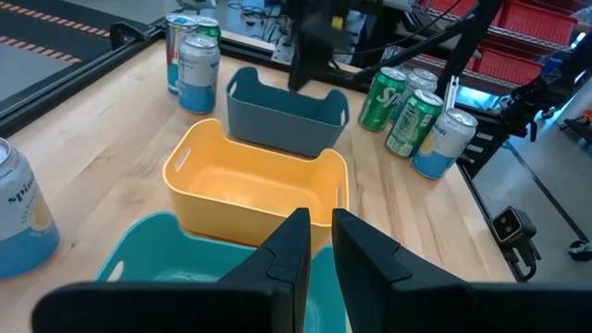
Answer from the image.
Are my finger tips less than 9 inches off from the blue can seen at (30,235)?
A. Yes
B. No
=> B
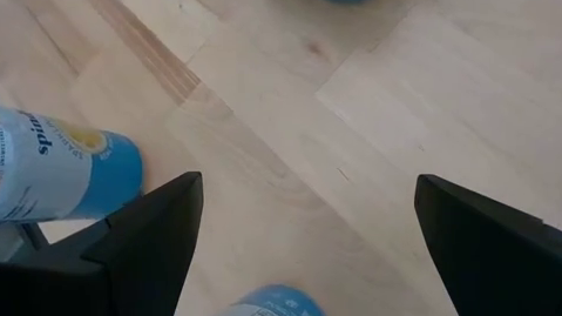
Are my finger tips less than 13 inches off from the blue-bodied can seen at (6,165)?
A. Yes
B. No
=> A
